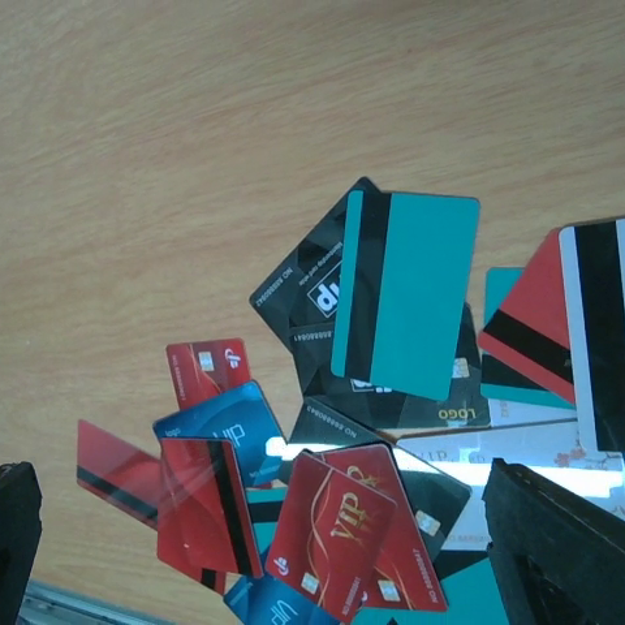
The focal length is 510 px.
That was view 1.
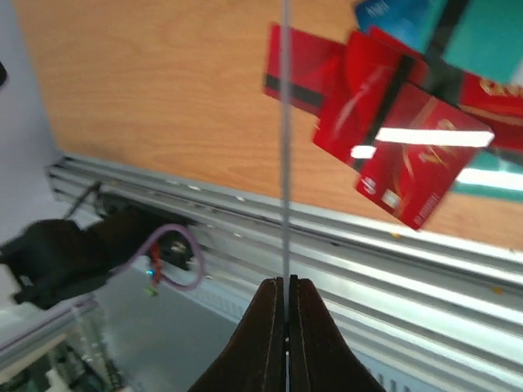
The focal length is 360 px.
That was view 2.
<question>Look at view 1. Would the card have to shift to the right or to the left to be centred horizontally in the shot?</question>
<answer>Left</answer>
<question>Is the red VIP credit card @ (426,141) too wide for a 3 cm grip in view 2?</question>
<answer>Yes</answer>
